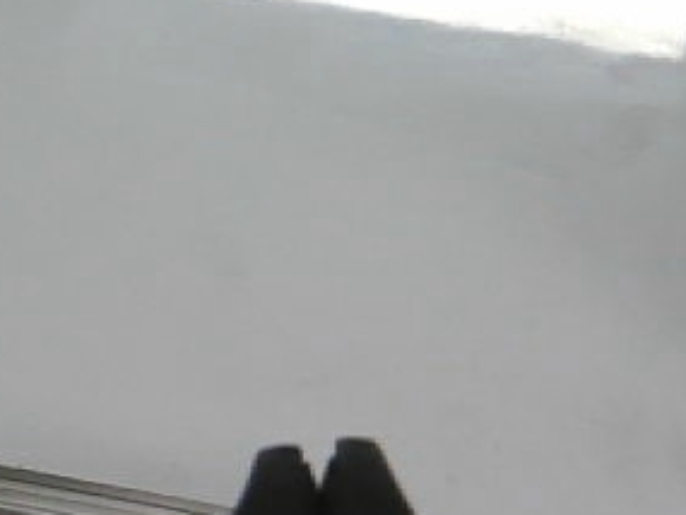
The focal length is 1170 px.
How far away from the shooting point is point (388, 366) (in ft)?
0.96

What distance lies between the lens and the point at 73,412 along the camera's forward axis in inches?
11.09

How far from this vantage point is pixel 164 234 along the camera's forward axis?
29.6 cm

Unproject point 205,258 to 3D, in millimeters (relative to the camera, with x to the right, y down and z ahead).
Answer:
(-35, 0, 295)

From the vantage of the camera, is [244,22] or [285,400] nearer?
[285,400]

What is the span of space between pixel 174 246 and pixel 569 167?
0.11 m

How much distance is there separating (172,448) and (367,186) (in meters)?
0.08

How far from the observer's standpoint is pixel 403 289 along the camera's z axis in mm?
298

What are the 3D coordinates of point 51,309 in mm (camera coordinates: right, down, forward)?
(-71, 13, 288)

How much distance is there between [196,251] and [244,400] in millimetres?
39

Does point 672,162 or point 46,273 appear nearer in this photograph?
point 46,273

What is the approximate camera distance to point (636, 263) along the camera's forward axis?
306 mm

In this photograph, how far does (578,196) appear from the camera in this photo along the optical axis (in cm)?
31.1

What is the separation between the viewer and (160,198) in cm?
29.8

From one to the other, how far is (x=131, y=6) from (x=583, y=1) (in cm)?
12.5

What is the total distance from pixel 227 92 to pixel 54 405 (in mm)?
92

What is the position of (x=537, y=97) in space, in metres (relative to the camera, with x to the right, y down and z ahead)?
(0.053, -0.043, 0.319)

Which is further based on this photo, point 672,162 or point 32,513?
point 672,162

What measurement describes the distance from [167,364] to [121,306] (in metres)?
0.02

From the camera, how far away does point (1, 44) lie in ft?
1.00

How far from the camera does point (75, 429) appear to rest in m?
0.28
